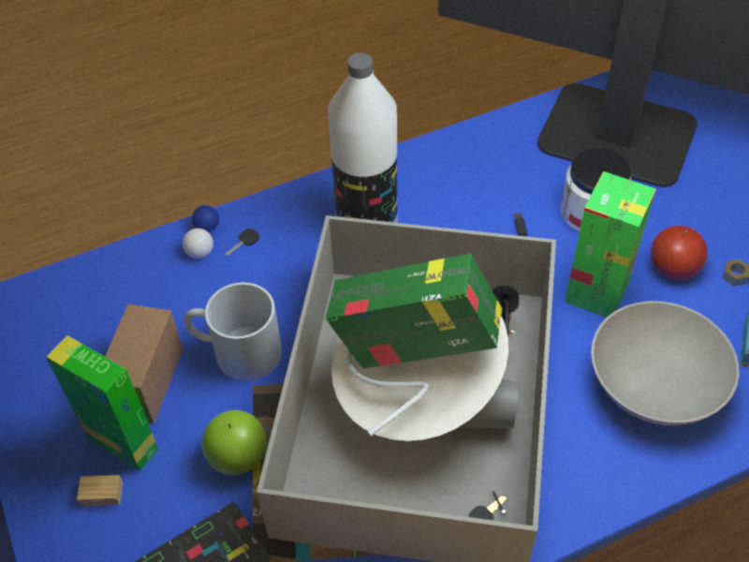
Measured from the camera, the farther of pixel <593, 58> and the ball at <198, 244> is pixel <593, 58>.
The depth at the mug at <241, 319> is 1.34 m.
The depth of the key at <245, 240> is 1.45 m.
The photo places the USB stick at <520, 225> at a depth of 1.45 m.
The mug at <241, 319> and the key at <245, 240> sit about 0.16 m from each other.
